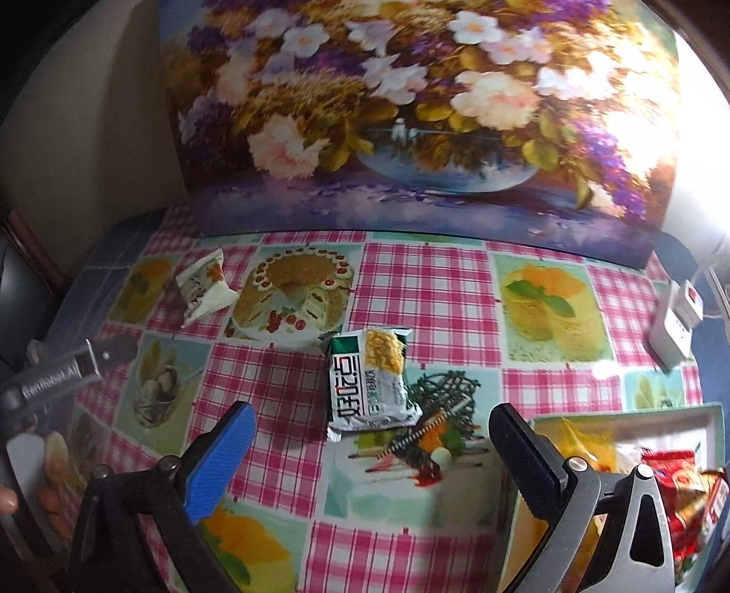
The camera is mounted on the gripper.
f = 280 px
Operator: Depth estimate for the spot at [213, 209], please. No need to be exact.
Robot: Approximately 0.29 m
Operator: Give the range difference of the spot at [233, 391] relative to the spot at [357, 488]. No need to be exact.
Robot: Approximately 0.04 m
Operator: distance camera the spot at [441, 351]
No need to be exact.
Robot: Approximately 0.21 m
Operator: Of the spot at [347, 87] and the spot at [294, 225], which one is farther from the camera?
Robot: The spot at [294, 225]
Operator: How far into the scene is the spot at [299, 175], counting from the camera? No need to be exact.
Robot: Approximately 0.25 m
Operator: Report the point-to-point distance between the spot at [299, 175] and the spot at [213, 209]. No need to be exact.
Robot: Approximately 0.13 m
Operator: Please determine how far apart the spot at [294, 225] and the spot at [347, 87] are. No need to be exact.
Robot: Approximately 0.16 m
